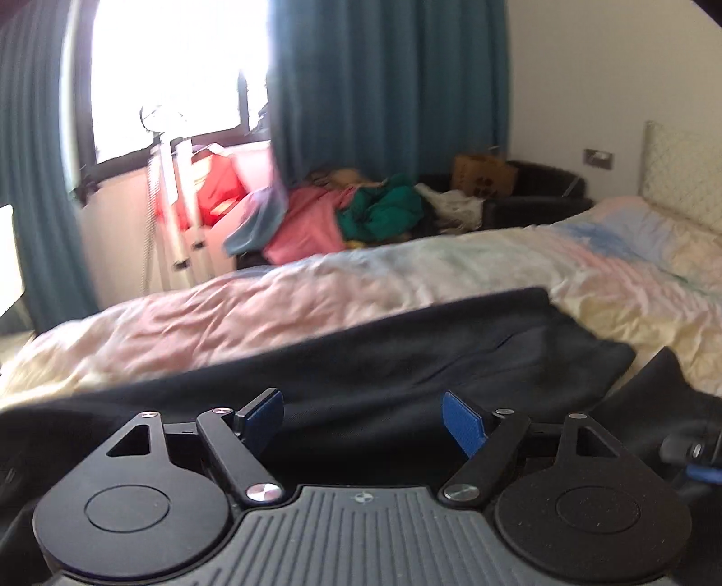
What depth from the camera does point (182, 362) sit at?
351mm

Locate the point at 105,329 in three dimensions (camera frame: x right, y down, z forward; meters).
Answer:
(-0.352, 0.022, 0.365)

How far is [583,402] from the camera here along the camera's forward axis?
0.851 feet

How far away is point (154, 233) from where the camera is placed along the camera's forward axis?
0.982 m

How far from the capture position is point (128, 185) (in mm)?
1210

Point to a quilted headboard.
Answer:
[681,171]

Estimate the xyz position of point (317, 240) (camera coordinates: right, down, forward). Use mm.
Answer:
(-156, -255, 1147)

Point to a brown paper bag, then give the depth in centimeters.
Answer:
[483, 174], 152.6 centimeters

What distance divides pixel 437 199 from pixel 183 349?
1.181 metres

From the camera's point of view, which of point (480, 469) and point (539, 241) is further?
point (539, 241)

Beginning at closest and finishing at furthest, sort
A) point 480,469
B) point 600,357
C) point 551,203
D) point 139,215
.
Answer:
point 480,469, point 600,357, point 551,203, point 139,215

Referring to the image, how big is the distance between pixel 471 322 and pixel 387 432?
0.686ft

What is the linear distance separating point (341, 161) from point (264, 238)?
606 mm

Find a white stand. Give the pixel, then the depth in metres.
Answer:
(172, 190), 0.876 metres

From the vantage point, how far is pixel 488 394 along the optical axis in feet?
0.895

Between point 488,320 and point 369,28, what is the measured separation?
159.8cm

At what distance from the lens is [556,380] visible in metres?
0.286

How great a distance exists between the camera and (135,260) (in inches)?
53.24

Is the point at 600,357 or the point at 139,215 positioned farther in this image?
the point at 139,215

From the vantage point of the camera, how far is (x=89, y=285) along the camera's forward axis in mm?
1247
